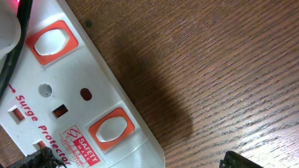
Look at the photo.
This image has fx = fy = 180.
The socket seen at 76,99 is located 4.7 cm from the end effector's fingertips.
